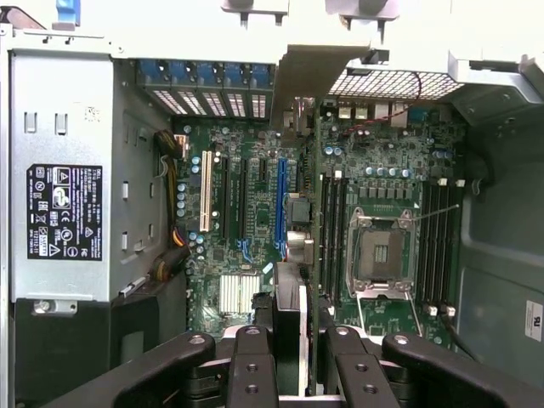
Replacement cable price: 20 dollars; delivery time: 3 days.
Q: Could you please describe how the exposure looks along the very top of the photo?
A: Very bright, nearly washed out
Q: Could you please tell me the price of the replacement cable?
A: The replacement cable costs 20 dollars.
Q: If I'm looking through this camera, how far away is the point at (75,31)? Answer in a sentence.
A: It's roughly 9 in from the lens.
Q: Identify the one closer to the camera: the point at (291,315) or the point at (512,151). Tell me briefly.
A: Looks like the point at (291,315).
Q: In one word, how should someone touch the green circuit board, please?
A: Gently
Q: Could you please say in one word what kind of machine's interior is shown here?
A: Computer
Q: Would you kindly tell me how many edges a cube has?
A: Twelve edges
